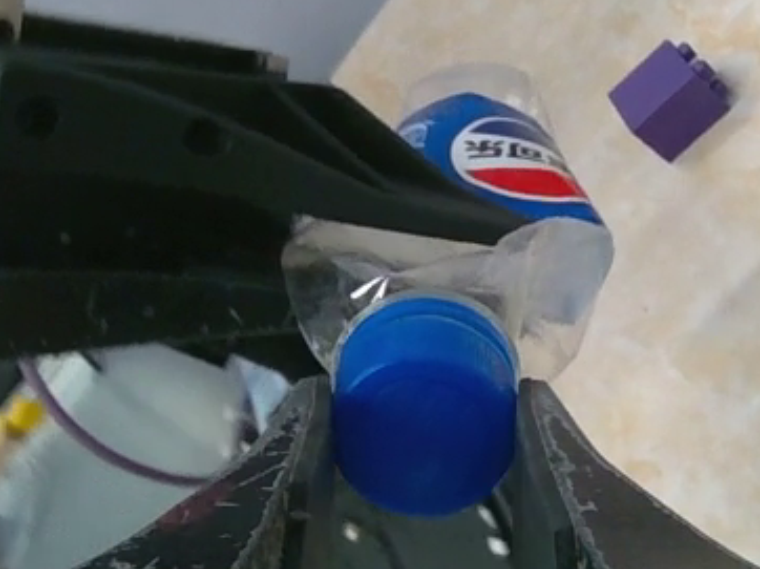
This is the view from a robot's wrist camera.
If the photo is rotated 90 degrees clockwise, which ends up farther right: the bottle seen at <435, 320> or the purple cube seen at <670, 99>?
the purple cube
Suppose a depth-based mist overlay is applied to the picture. Which of the bottle seen at <435, 320> or the purple cube seen at <670, 99> would be hidden more by the mist?
the purple cube
Suppose the purple cube seen at <670, 99> leans over sideways onto the bottle seen at <435, 320>. Which side of the purple cube seen at <670, 99> should be propped, right or left, camera's view?
left
From the camera's view, is it untrue that the purple cube seen at <670, 99> is not to the right of the bottle seen at <435, 320>?
yes
To bring the camera into contact with one of the bottle seen at <435, 320> or the purple cube seen at <670, 99>, which needs less travel?
the bottle
